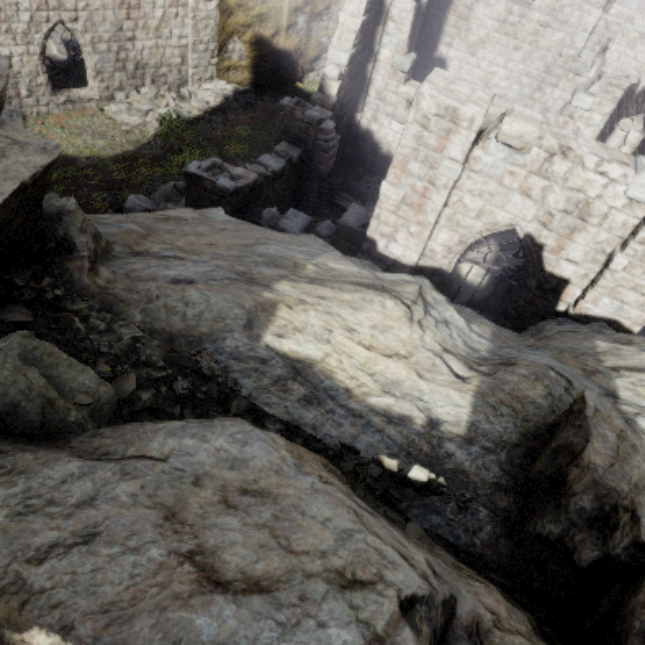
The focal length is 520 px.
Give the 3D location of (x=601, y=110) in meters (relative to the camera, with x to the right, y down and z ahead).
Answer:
(9.55, -7.27, 17.10)

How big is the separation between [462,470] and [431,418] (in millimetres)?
582

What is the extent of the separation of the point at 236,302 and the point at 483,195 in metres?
6.64

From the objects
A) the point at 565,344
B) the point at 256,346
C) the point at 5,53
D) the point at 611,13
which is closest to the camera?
the point at 256,346

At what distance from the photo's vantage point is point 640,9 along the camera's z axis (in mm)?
48148

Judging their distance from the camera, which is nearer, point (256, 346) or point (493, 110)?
point (256, 346)

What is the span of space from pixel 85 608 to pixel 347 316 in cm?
387

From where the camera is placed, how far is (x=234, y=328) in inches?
213

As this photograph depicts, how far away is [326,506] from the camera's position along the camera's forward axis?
3.49 meters

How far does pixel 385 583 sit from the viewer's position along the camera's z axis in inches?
117

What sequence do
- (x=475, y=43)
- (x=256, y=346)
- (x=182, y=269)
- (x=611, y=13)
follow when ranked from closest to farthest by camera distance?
(x=256, y=346), (x=182, y=269), (x=475, y=43), (x=611, y=13)

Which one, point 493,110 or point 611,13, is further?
point 611,13

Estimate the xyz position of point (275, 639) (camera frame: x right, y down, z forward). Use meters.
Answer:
(-0.21, 1.44, 2.53)

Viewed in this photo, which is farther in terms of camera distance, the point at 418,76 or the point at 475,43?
the point at 418,76

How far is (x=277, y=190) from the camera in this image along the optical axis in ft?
53.7

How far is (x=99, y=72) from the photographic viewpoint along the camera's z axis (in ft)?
71.5

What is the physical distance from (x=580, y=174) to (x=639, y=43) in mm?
24877

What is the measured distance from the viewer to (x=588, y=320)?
426 inches

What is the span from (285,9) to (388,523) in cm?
2582

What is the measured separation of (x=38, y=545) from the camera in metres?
2.81

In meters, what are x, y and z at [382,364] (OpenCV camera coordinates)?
(0.65, 0.43, 5.63)

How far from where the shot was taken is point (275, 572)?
9.48 feet

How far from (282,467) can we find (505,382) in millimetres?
2980
